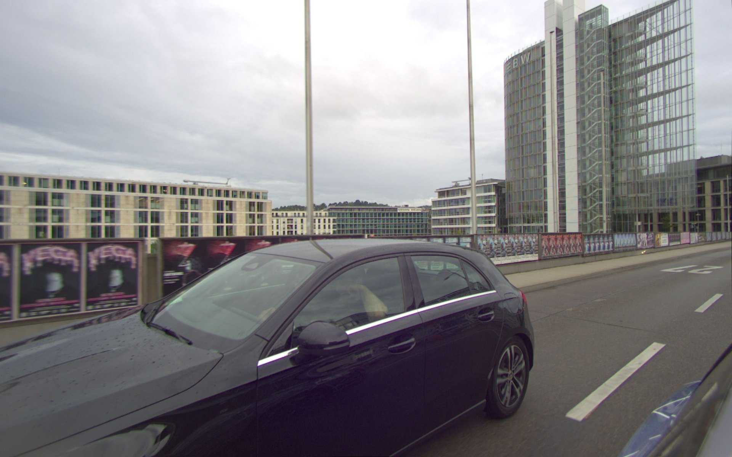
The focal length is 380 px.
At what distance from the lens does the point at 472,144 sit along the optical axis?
11.2 metres

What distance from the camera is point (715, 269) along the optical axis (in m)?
13.8

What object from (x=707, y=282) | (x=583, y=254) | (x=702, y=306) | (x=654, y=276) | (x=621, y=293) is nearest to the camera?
(x=702, y=306)

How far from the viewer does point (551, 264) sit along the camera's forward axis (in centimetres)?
1339

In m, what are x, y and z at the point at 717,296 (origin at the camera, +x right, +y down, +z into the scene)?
(7.74, 1.52, 8.22)

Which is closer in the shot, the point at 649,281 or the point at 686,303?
the point at 686,303

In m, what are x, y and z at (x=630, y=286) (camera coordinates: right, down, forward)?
(6.80, 1.52, 9.56)

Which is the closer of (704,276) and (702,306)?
(702,306)

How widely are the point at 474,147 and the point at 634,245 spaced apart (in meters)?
14.3

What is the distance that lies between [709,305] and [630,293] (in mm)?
1436

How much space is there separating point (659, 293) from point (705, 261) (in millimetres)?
12324

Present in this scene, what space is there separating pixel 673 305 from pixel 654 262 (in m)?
11.5

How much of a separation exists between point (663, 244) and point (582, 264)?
14453 millimetres

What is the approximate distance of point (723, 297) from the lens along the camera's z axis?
8160 millimetres

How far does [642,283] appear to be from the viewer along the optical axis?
10.0m

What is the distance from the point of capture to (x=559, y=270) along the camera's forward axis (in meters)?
12.3

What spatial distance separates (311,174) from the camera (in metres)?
7.43

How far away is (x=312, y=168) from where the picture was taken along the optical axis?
744 cm

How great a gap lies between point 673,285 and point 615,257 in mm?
8345

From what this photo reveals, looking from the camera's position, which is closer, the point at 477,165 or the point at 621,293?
the point at 621,293

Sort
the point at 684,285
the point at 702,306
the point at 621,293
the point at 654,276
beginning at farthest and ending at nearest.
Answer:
the point at 654,276 → the point at 684,285 → the point at 621,293 → the point at 702,306

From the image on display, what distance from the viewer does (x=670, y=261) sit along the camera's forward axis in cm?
1780

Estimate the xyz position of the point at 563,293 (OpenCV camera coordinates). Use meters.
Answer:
(4.67, 1.53, 8.73)
